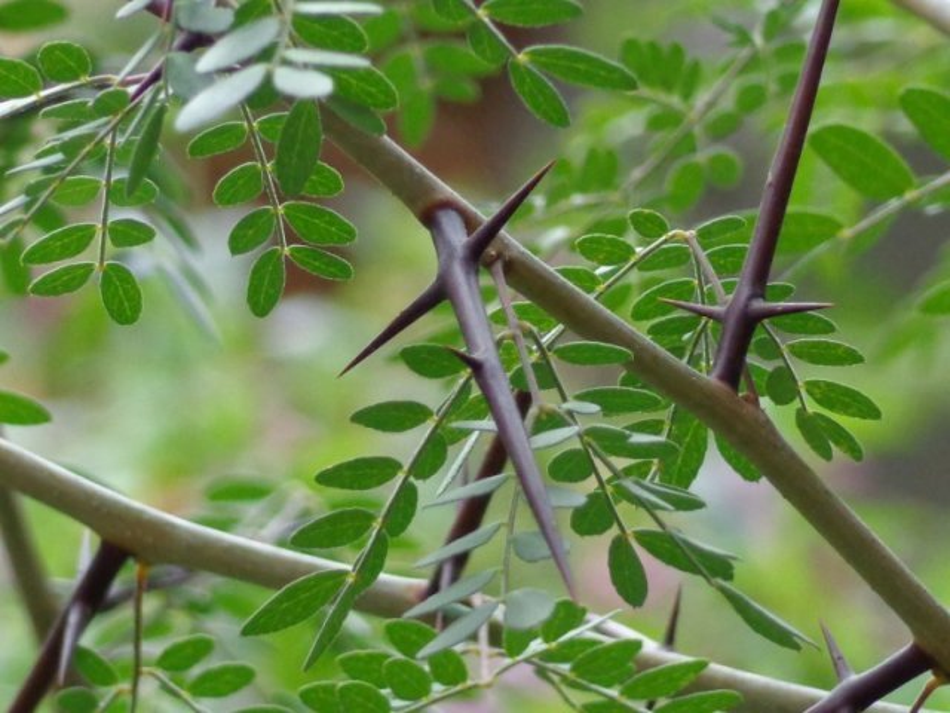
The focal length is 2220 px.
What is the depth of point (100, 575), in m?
0.520
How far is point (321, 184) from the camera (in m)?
0.442
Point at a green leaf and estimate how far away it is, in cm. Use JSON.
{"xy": [579, 67], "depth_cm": 46.8}
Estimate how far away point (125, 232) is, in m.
0.465
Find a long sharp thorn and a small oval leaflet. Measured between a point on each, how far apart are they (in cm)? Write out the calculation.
Long sharp thorn: pixel (401, 321), depth ≈ 40.3 cm
Small oval leaflet: pixel (359, 473), depth ≈ 43.7 cm
Gap in the image plane ≈ 3.1 cm
Depth gap = 43.7 - 40.3 = 3.4 cm
Distance = sqrt(gap in the image plane^2 + depth gap^2) = sqrt(3.1^2 + 3.4^2) = 4.6 cm
